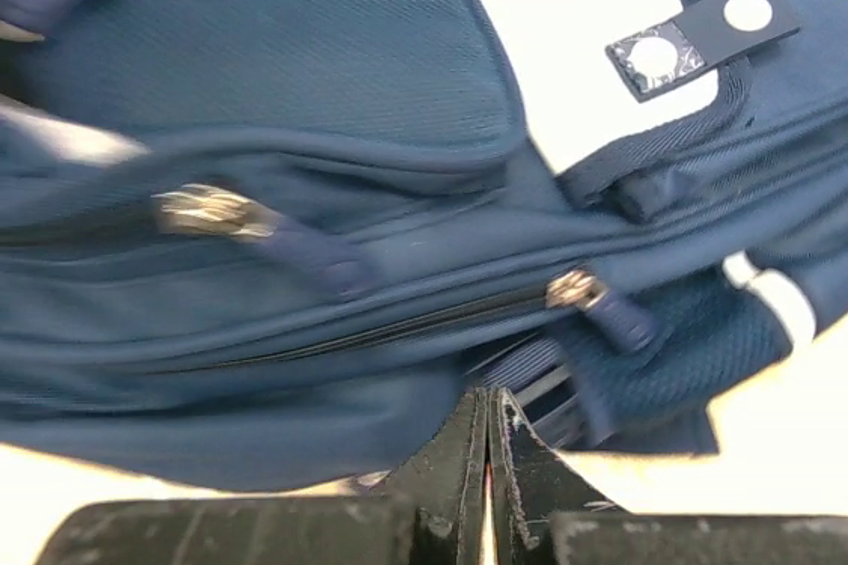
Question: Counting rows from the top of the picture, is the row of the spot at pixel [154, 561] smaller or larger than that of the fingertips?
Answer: larger

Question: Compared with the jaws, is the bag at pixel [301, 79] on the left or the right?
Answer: left

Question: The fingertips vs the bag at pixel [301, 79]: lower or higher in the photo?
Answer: lower

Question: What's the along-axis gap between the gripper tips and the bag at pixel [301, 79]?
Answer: approximately 69 mm

